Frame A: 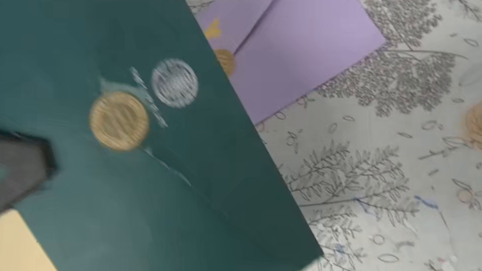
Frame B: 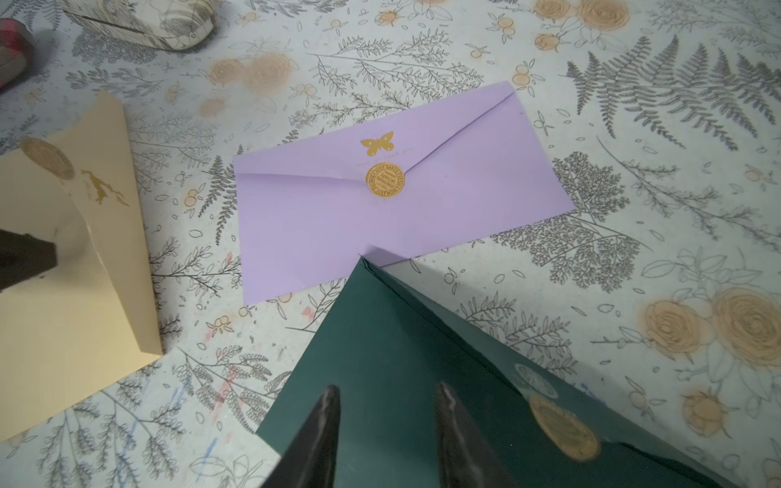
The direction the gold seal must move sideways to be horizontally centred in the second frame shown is left.
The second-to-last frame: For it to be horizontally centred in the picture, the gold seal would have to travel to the right.
